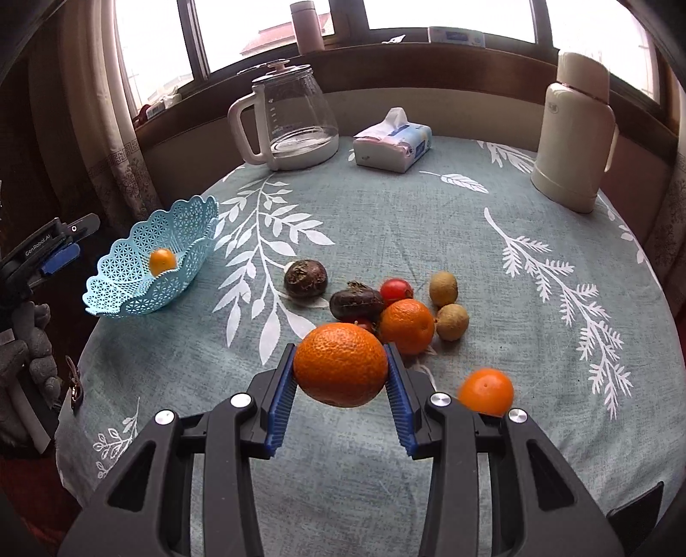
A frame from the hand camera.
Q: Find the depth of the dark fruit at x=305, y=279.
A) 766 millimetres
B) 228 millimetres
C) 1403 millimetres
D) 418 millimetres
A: B
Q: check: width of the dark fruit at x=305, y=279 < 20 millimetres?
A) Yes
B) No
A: B
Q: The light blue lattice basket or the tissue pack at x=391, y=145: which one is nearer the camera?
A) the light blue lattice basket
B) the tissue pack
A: A
